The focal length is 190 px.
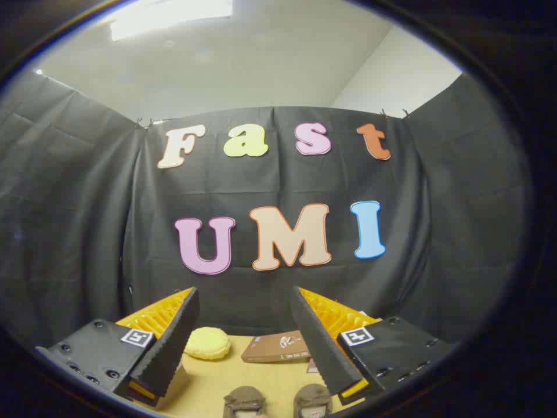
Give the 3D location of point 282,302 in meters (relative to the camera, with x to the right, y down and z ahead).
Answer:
(0.033, 0.478, 0.764)

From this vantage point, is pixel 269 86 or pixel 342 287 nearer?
pixel 342 287

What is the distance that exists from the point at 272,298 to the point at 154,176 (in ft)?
3.342

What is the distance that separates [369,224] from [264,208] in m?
0.523

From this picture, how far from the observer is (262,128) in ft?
3.404

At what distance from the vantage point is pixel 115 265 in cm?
67.3

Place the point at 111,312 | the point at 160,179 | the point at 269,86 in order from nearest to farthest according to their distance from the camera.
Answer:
1. the point at 111,312
2. the point at 160,179
3. the point at 269,86

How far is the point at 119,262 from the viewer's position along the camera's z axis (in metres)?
0.704

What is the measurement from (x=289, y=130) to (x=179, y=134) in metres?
0.721

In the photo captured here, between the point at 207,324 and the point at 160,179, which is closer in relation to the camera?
the point at 207,324

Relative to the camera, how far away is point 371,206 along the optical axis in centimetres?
88.4

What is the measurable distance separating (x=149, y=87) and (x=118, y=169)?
3.631ft

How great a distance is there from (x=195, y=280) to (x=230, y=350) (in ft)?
1.416

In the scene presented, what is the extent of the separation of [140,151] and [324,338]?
1.439 m

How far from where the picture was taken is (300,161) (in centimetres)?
96.8

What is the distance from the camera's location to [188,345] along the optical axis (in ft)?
1.269

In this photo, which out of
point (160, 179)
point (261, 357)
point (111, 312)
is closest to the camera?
point (261, 357)

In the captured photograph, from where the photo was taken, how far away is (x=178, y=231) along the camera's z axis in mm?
864

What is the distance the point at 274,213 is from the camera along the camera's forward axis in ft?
2.894

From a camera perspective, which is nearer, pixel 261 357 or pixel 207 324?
pixel 261 357

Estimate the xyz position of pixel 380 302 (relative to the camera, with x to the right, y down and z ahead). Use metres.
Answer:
(0.525, 0.508, 0.734)

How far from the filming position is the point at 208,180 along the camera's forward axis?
94.5 centimetres

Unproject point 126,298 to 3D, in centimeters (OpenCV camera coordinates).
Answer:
(-77.6, 53.9, 65.1)
